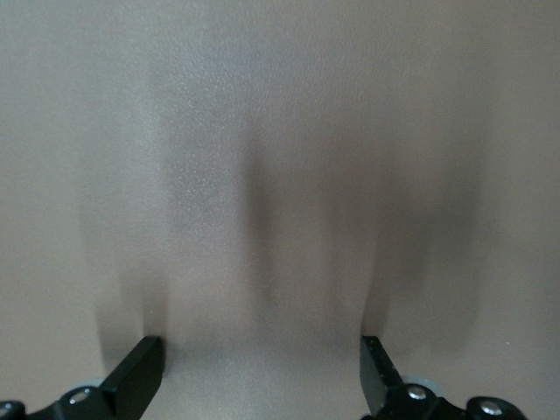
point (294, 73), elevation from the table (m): 0.000
